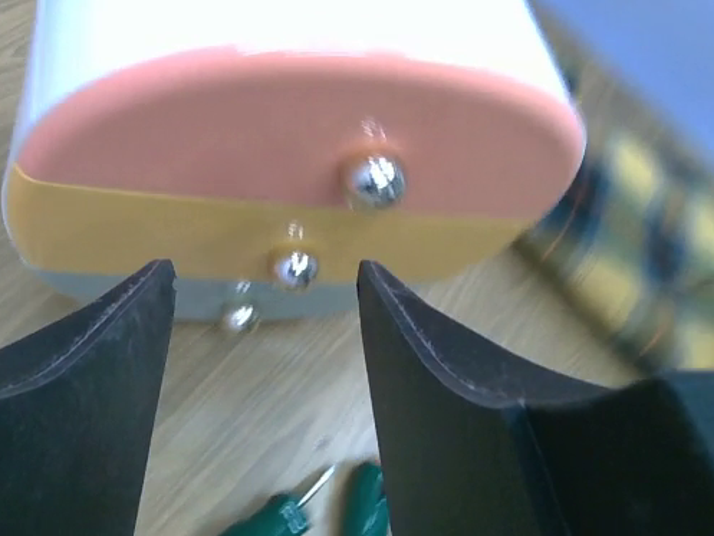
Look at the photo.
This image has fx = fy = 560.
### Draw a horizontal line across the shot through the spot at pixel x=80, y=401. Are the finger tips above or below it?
Above.

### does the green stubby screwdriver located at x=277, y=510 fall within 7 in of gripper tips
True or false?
False.

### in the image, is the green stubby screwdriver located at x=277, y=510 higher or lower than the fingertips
Lower.

